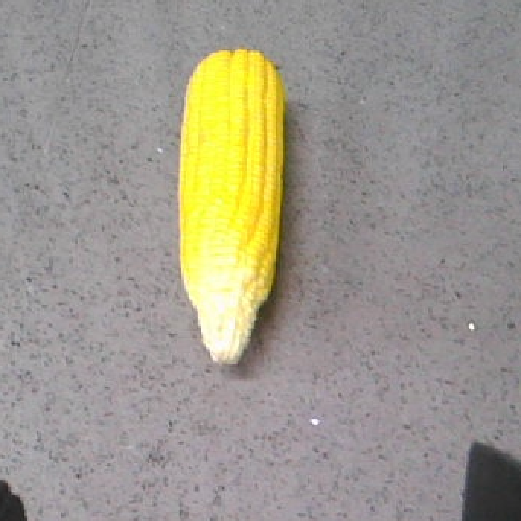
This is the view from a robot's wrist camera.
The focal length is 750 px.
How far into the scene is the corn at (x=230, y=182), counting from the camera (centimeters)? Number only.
33.5
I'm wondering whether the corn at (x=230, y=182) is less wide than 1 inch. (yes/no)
No.
